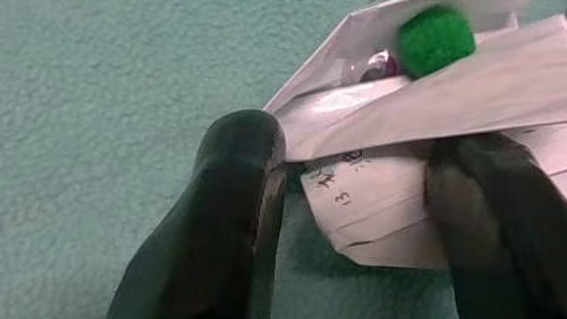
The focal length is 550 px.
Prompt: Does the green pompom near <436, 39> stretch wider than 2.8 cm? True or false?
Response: False

